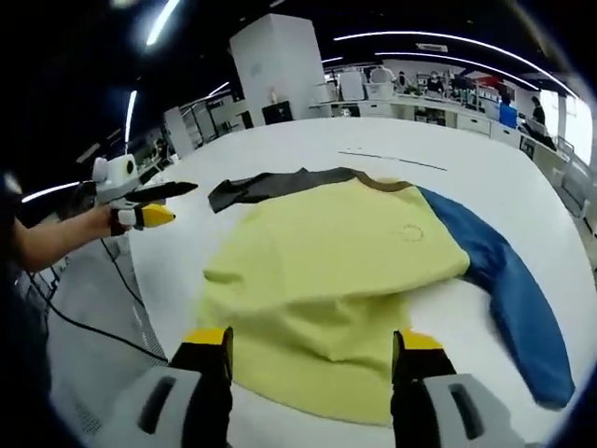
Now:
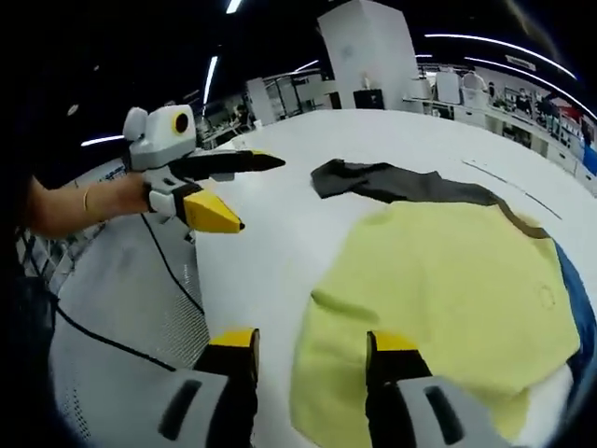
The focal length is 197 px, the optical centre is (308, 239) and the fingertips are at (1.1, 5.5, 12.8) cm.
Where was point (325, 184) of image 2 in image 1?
[217, 202]
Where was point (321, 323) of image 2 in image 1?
[211, 292]
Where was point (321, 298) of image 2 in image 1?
[208, 274]
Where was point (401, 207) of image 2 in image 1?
[266, 204]
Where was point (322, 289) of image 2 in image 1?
[208, 269]
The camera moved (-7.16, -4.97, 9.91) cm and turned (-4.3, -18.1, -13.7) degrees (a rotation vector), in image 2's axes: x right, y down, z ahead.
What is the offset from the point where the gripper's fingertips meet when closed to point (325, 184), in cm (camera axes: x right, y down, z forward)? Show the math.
In image 1: (217, 202)
Lens distortion: too large to triangulate
Depth ≈ 34.6 cm
Right of the camera ≈ 2.9 cm
Down from the camera ≈ -10.1 cm
From the fingertips = (right, down, depth) - fingertips = (2.9, -10.1, 34.6) - (1.1, 5.5, 12.8) = (1.8, -15.6, 21.8) cm
If I closed now, would that point be between the fingertips? no
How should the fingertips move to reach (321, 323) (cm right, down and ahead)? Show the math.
In image 1: (211, 292)
Lens distortion: significant, but it mostly cancels in the depth
With the camera's turn undone = (211, 292) rotated by (4.3, 18.1, 13.7) degrees = (273, 257)
Disparity in y = 257 - 323 = -66 px
Pixels from centre = 257 - 239 = 18 px
Depth = (focal length × move down - pixels from centre × move ahead) / disparity = (197 × (-4.97) - 18 × 9.91) / (-66) = (-979.09 - 178.38) / (-66) = -1157.47 / (-66) = 17.5 cm
Right of the camera ≈ 1.2 cm
Down from the camera ≈ 8.0 cm
From the fingertips = (right, down, depth) - fingertips = (1.2, 8.0, 17.5) - (1.1, 5.5, 12.8) = (0.1, 2.5, 4.7) cm
If I closed now, would that point be between the fingertips? no
